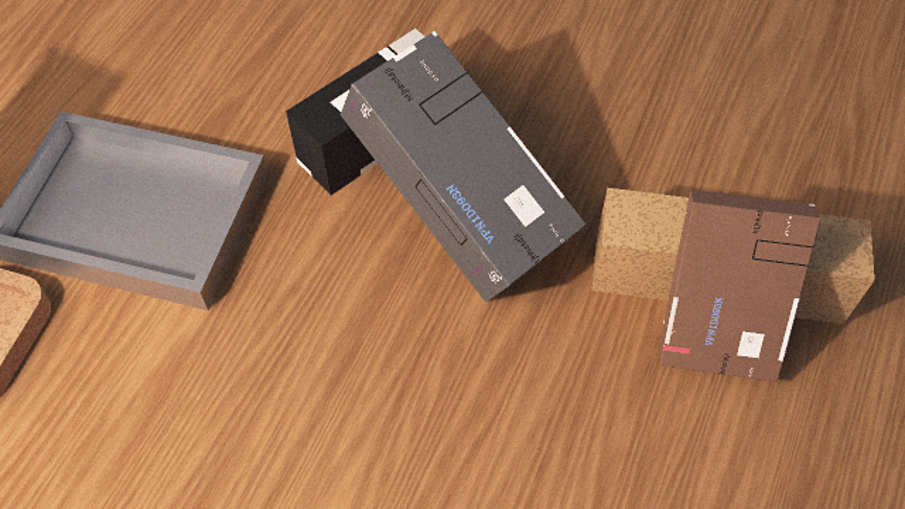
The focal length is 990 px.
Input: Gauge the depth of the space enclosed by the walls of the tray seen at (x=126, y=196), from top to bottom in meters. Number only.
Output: 0.014
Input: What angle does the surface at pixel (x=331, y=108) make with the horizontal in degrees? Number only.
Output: 0
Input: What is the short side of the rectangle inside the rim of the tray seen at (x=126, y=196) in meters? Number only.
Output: 0.083
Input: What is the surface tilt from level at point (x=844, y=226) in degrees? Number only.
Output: 0
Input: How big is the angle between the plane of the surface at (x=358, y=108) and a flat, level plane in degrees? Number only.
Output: 90
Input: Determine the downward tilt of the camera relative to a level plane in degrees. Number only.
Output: 58
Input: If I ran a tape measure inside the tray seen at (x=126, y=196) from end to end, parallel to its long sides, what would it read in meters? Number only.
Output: 0.118
